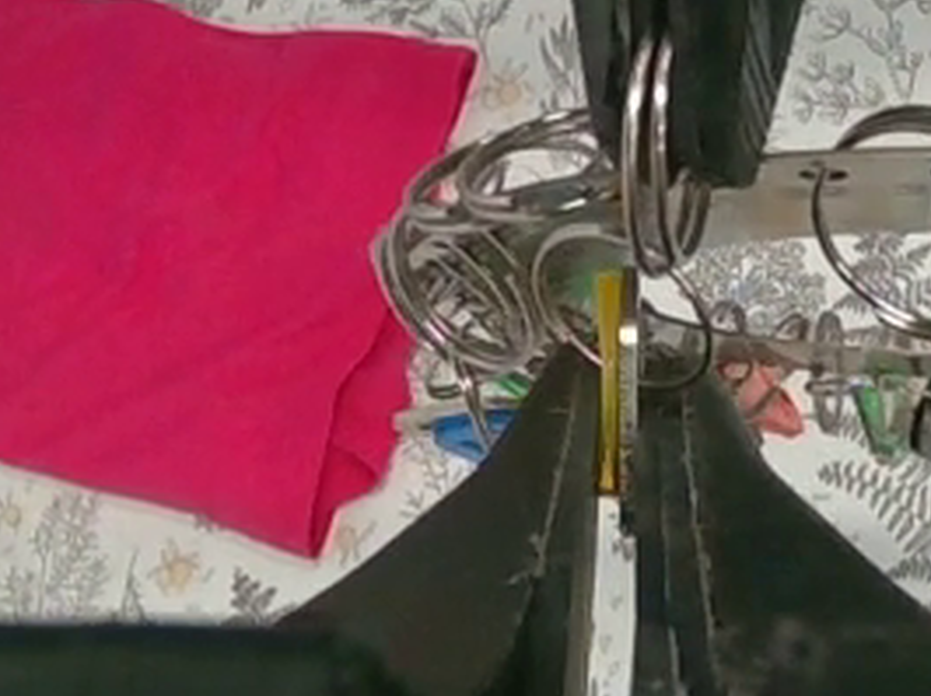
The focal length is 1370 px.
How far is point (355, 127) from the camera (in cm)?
59.7
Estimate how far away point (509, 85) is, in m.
0.601
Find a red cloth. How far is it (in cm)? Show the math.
Pixel: (99, 281)
Opposite edges: (60, 478), (199, 23)
Size in pixels = √((199 − 60)² + (478 − 23)²) = 476 px
True size ≈ 21.6 cm
Depth = focal length × true size / size in pixels = 1370 × 21.6 / 476 = 62.2 cm
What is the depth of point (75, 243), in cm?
62.3
